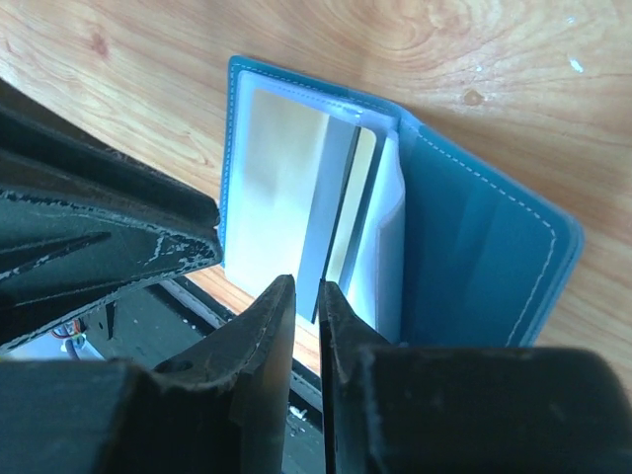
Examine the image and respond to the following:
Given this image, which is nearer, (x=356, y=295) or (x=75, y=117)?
(x=356, y=295)

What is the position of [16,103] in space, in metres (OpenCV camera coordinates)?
(-0.081, -0.036, 0.115)

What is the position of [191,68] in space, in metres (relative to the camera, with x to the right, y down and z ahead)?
(-0.058, -0.079, 0.197)

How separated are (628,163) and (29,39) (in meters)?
0.349

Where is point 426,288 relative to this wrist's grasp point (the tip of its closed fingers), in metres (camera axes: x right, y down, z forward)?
(0.043, 0.001, 0.001)

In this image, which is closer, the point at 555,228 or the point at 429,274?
the point at 555,228

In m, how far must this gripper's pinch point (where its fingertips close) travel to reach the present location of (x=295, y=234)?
0.027

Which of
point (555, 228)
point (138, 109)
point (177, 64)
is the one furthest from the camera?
point (138, 109)

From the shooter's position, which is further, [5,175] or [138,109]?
[138,109]

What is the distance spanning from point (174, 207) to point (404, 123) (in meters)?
0.080

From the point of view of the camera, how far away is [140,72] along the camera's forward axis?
0.730 feet

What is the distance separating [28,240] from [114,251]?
22 millimetres

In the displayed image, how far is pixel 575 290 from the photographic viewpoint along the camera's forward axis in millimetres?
124

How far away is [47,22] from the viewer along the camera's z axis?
266 mm

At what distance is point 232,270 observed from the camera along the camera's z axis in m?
0.205

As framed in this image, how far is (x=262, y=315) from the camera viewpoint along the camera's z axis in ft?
0.340

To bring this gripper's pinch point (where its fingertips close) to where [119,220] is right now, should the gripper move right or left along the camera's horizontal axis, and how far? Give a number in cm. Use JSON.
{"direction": "left", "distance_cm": 5.1}

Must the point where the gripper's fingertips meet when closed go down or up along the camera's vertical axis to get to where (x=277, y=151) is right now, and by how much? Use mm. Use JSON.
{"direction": "up", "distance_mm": 50}

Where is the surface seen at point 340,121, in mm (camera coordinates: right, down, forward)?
(8, -38, 140)

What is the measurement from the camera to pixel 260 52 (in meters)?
0.170

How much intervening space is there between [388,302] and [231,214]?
0.083 metres

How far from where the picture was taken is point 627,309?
11.7 cm

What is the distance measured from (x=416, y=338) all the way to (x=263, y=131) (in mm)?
97

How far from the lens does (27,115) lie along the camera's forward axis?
0.379 ft

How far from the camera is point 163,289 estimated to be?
0.298 m

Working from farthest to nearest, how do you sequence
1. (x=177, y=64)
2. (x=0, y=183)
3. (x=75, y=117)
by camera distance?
(x=75, y=117) → (x=177, y=64) → (x=0, y=183)

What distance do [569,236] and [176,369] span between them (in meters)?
0.108
